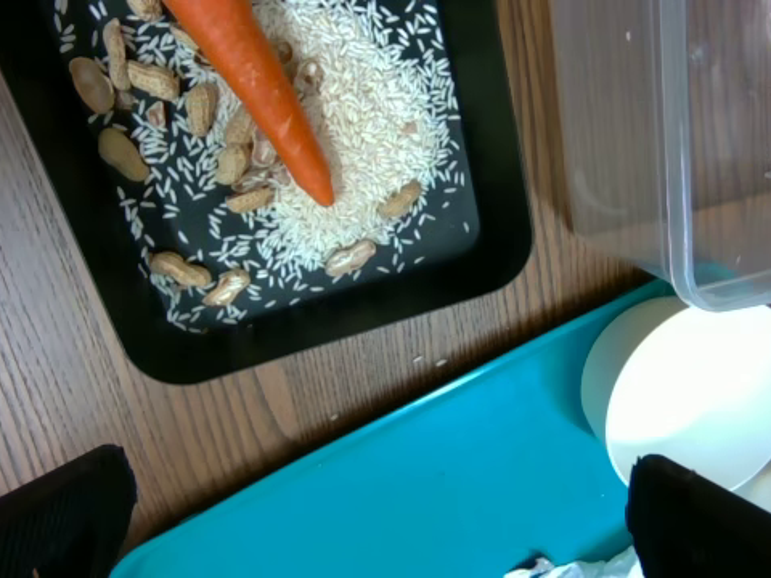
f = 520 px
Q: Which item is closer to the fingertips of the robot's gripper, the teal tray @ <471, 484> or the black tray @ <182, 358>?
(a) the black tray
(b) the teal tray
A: (a) the black tray
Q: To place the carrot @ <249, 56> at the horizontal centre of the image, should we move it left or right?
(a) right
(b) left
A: (a) right
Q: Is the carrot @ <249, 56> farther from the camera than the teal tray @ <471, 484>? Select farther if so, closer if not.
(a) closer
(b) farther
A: (a) closer
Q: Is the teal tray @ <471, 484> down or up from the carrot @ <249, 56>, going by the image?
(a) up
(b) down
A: (b) down
